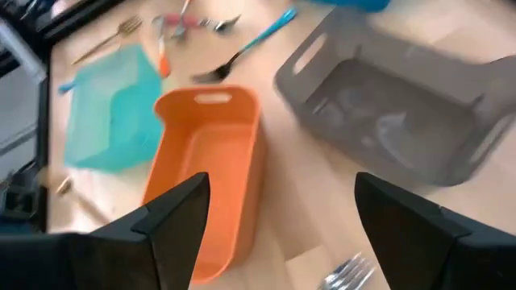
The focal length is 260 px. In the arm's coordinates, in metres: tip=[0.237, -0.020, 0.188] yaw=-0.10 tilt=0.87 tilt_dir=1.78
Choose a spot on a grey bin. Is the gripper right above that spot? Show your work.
Grey bin: pixel (411, 108)
Spot straight below the gripper: (330, 239)
Offset right in the picture ≈ 0.109 m
Offset up in the picture ≈ 0.142 m
Picture right, in the arm's axes = (cos(yaw), sin(yaw)) = (cos(-0.10), sin(-0.10)) = (0.995, -0.100)
Picture up, in the arm's axes = (-sin(yaw), cos(yaw)) = (0.100, 0.995)
Move = offset right × picture right + offset up × picture up = 0.109 × (0.995, -0.100) + 0.142 × (0.100, 0.995) = (0.123, 0.130) m
New position = tip + move = (0.237, -0.020) + (0.123, 0.130) = (0.360, 0.110) m
Distance to move = √(0.123² + 0.130²) = 0.179 m
Lined up (within 0.02 m)? 0.179 ≥ 0.02, so no
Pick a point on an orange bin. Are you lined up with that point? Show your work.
Orange bin: pixel (214, 138)
Spot straight below the gripper: (330, 239)
Offset right in the picture ≈ -0.143 m
Offset up in the picture ≈ 0.140 m
Picture right, in the arm's axes = (cos(yaw), sin(yaw)) = (cos(-0.10), sin(-0.10)) = (0.995, -0.100)
Picture up, in the arm's axes = (-sin(yaw), cos(yaw)) = (0.100, 0.995)
Move = offset right × picture right + offset up × picture up = -0.143 × (0.995, -0.100) + 0.140 × (0.100, 0.995) = (-0.128, 0.154) m
New position = tip + move = (0.237, -0.020) + (-0.128, 0.154) = (0.109, 0.134) m
Distance to move = √((-0.128)² + 0.154²) = 0.200 m
Lined up (within 0.02 m)? 0.200 ≥ 0.02, so no
